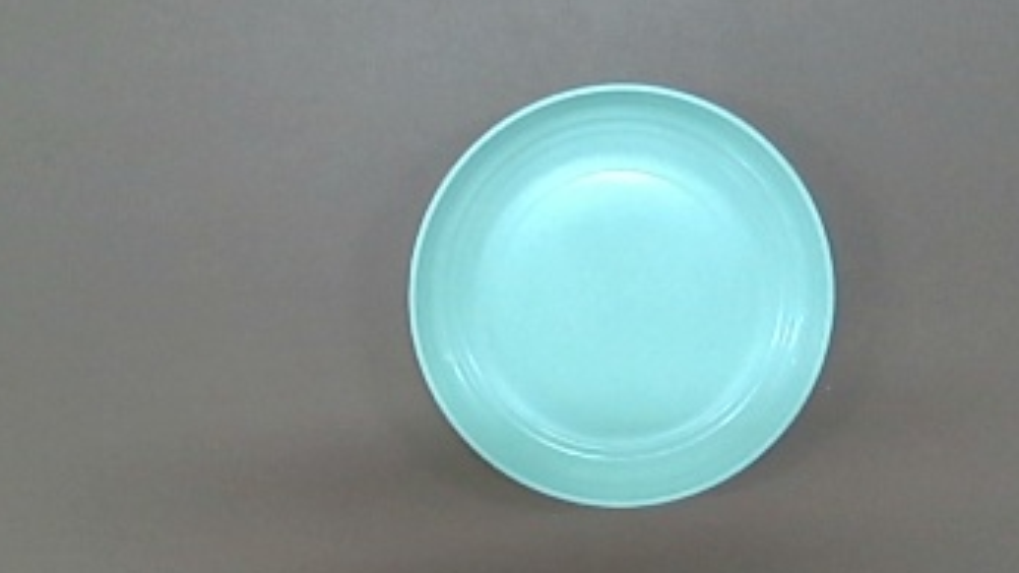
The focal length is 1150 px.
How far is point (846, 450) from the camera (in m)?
0.568
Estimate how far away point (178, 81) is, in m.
0.544
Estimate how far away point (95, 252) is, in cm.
55.9
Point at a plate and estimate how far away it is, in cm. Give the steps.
Pixel: (624, 293)
Edge pixels: (412, 295), (834, 295)
Size in pixels = 834 - 412 = 422 px
Actual size ~ 19.6 cm
Distance from the camera = focal length * actual size / size in pixels = 1150 * 19.6 / 422 = 53.4 cm
